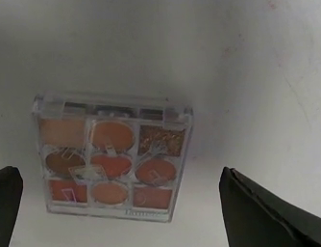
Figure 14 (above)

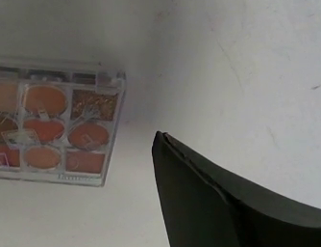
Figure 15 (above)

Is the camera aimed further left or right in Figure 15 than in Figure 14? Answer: Right.
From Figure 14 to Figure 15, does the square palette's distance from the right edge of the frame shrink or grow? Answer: Grow.
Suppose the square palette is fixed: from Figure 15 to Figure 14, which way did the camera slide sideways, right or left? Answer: Left.
